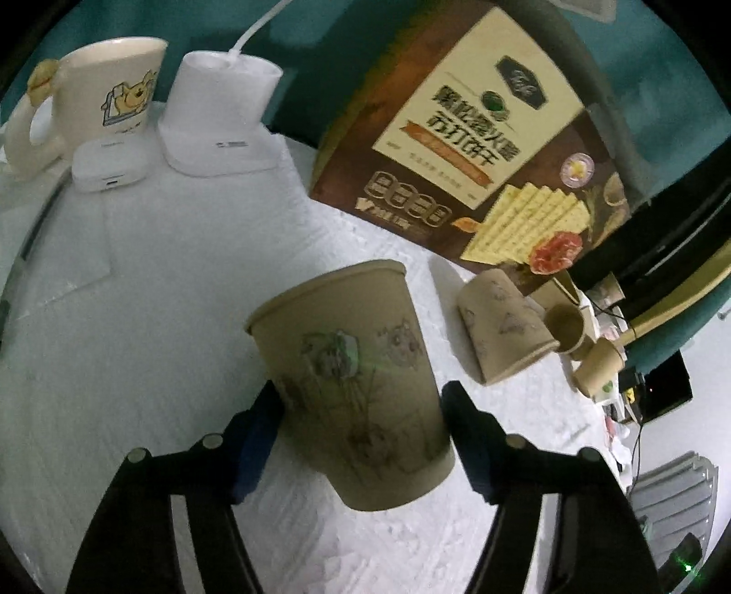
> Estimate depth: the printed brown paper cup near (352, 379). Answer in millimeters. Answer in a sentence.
The depth of the printed brown paper cup near (352, 379) is 84 mm.
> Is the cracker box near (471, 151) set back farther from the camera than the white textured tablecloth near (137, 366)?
yes
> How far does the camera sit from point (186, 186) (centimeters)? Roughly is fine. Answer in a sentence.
Point (186, 186) sits 15 cm from the camera.
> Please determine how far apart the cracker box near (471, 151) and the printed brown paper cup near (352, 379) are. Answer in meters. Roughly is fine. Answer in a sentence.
distance from the cracker box near (471, 151) to the printed brown paper cup near (352, 379) is roughly 0.21 m
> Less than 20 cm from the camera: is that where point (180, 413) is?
yes
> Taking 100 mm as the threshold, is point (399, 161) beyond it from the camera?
yes
